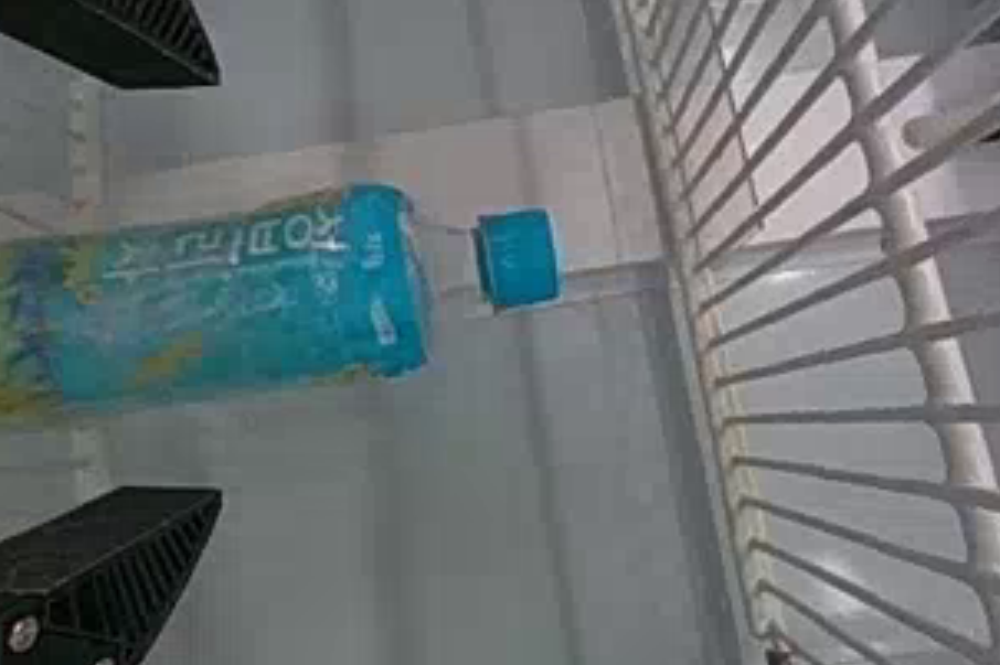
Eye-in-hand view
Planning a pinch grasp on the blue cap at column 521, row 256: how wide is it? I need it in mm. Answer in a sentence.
I'd put it at 27 millimeters.
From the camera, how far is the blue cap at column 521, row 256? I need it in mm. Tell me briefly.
Looks like 228 millimeters.
